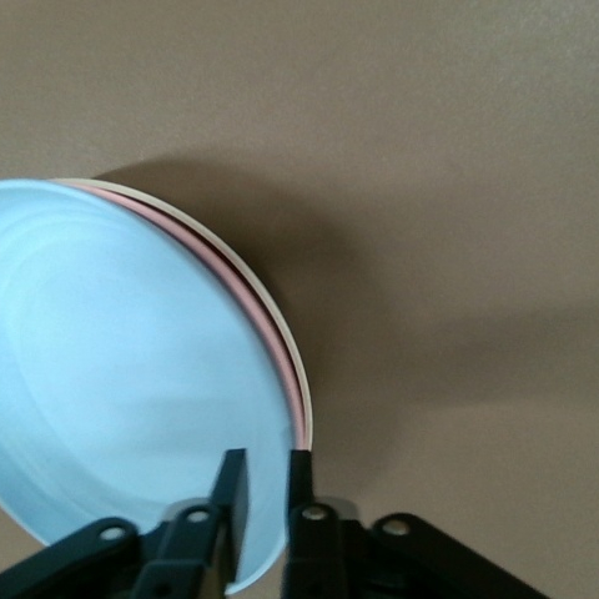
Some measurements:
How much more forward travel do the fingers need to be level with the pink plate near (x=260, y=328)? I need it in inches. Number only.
0.3
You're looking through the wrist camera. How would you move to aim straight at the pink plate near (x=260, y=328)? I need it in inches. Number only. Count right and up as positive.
[-0.1, 2.0]
